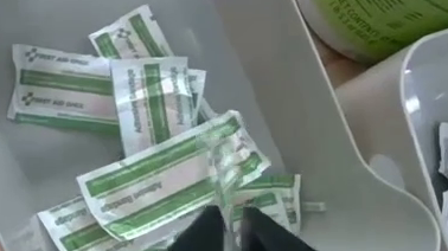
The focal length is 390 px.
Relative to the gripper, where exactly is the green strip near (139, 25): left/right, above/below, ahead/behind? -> The gripper-frame move from the fingertips to the green strip near (139, 25) is 4.0 centimeters to the left, 5.5 centimeters up and 10.4 centimeters forward.
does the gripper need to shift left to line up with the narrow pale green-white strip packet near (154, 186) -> yes
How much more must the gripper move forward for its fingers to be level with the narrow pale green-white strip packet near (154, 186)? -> The approach depth from the fingertips to the narrow pale green-white strip packet near (154, 186) is about 5.9 centimeters.
